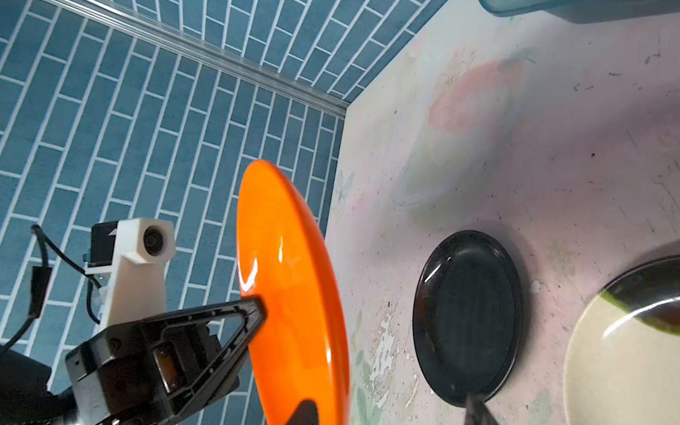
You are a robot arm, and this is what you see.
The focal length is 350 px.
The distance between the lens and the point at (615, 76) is 24 cm.
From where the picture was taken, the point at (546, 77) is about 30 cm away.
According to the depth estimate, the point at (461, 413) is 31 cm from the camera.
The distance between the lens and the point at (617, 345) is 20 cm.
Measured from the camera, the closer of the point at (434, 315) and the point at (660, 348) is the point at (660, 348).
